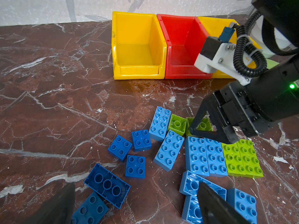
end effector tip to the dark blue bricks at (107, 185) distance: 4.9 inches
